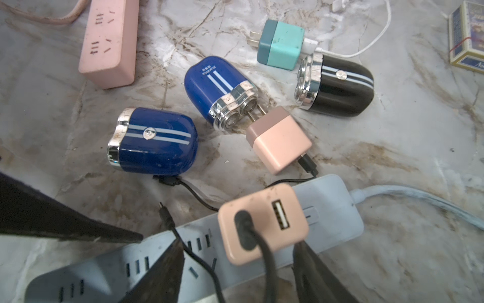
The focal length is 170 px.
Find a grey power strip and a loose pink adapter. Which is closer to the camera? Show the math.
Grey power strip: pixel (327, 207), depth ≈ 12.3 cm
Loose pink adapter: pixel (280, 139), depth ≈ 14.5 cm
Depths: 12.3 < 14.5
Answer: grey power strip
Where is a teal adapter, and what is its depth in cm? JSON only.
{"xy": [283, 44], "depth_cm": 18.2}
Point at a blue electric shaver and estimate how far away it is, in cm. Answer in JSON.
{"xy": [154, 146], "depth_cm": 13.7}
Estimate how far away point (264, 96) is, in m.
0.191
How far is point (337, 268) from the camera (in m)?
0.134
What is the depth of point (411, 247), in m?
0.139
